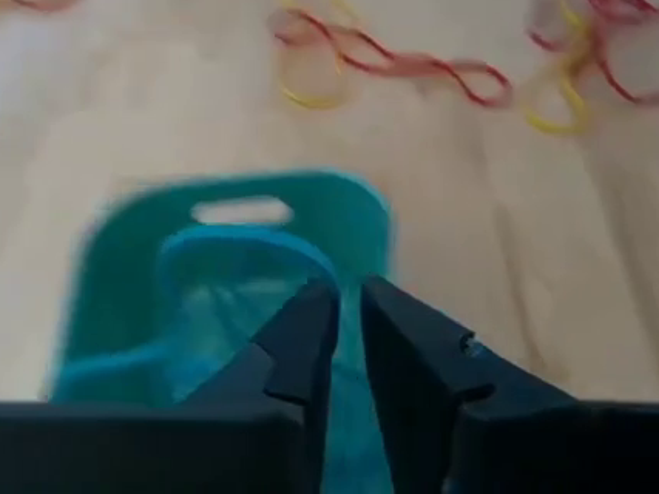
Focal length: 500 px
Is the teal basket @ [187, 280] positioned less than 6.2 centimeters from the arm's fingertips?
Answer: No
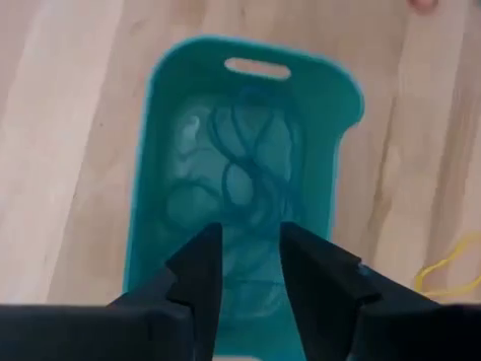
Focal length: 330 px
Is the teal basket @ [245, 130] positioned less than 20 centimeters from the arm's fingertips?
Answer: Yes
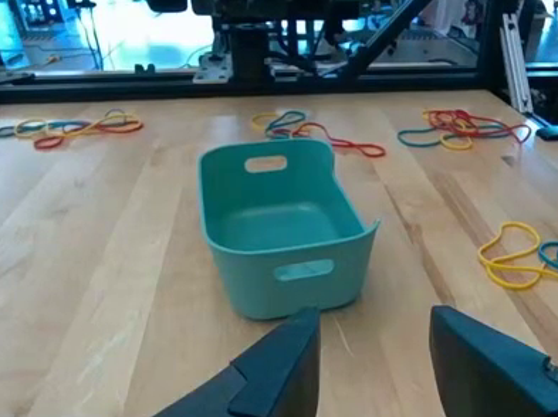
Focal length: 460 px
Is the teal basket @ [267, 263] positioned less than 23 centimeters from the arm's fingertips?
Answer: Yes
